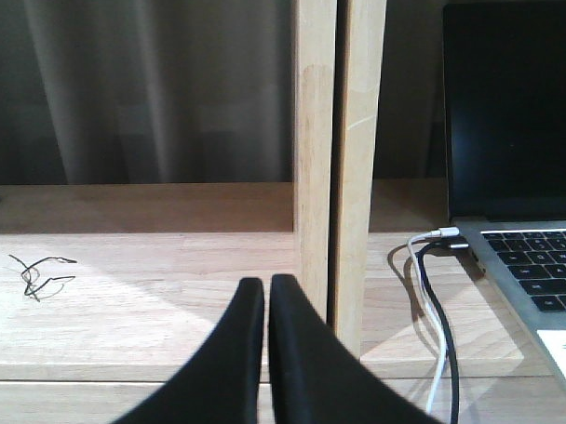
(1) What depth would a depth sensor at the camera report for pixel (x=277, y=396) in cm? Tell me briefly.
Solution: Roughly 8.7 centimeters.
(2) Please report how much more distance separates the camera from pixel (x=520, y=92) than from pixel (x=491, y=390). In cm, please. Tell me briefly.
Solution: Roughly 12.7 centimeters.
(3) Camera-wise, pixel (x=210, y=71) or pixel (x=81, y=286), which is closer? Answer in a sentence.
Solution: That's pixel (x=81, y=286).
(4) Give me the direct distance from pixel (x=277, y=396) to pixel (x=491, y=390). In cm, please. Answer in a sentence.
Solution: The distance is about 30.7 centimeters.
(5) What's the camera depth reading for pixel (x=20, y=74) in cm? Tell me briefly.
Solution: About 60.4 centimeters from the camera.
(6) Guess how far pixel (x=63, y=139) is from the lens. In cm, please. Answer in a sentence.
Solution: It's 62.3 centimeters away.
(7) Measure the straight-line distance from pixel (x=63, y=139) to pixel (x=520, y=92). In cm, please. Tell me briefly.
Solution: Around 55.9 centimeters.
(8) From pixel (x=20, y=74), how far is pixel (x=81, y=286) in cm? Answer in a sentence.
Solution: My estimate is 37.1 centimeters.
